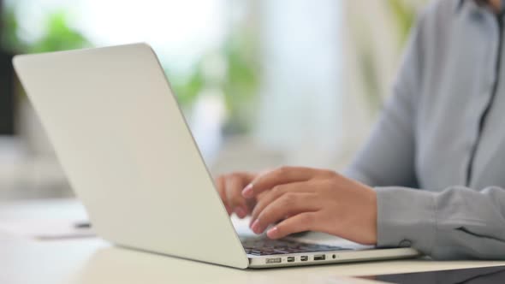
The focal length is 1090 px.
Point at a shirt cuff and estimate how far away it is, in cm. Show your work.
Location: (406, 218)
Opposite edges: (383, 187), (430, 252)
Size in the image = √((430 − 383)² + (252 − 187)²) = 80 px
True size ≈ 7.8 cm
Distance from the camera = focal length × true size ÷ size in the image = 1090 × 7.8 ÷ 80 = 106.3 cm
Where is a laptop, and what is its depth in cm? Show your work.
Location: (150, 163)
Opposite edges: (16, 57), (413, 256)
Size in the image = √((413 − 16)² + (256 − 57)²) = 444 px
True size ≈ 41.6 cm
Distance from the camera = focal length × true size ÷ size in the image = 1090 × 41.6 ÷ 444 = 102.1 cm
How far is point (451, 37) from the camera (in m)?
1.441
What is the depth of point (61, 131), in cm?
113.7
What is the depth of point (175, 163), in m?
0.973
